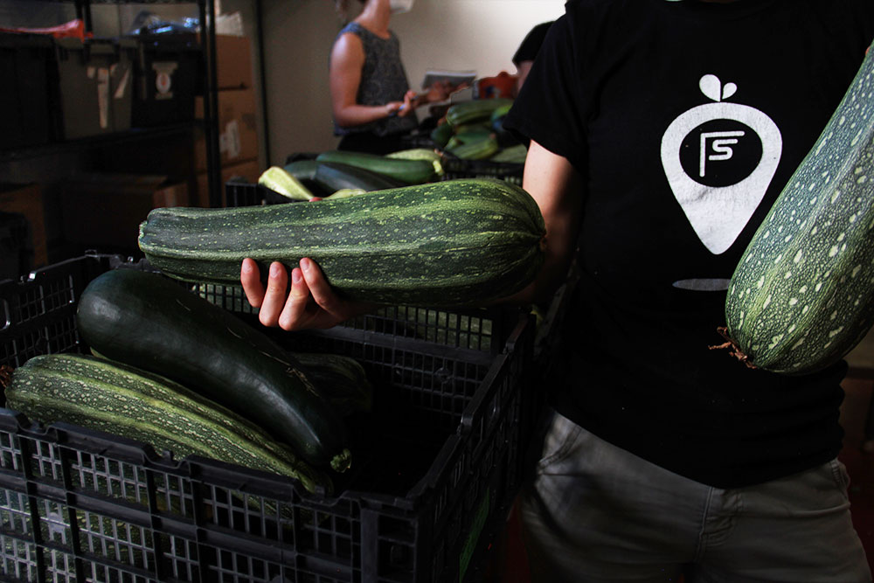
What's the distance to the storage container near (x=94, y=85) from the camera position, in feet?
9.5

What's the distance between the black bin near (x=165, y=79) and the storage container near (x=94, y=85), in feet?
1.4

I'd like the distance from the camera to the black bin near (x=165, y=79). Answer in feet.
10.8

